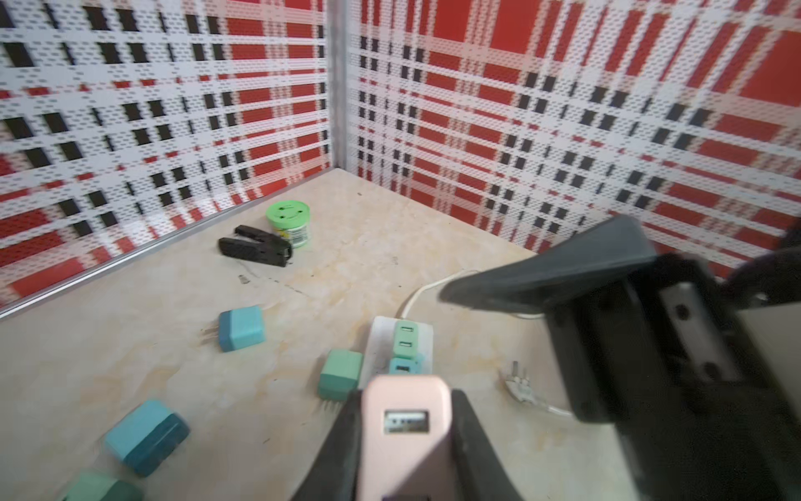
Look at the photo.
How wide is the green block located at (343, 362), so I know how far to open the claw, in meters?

0.040 meters

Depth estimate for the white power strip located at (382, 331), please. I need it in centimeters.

34.5 centimeters

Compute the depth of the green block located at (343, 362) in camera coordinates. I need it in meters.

0.313 meters

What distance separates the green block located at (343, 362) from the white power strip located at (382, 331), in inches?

2.2 inches

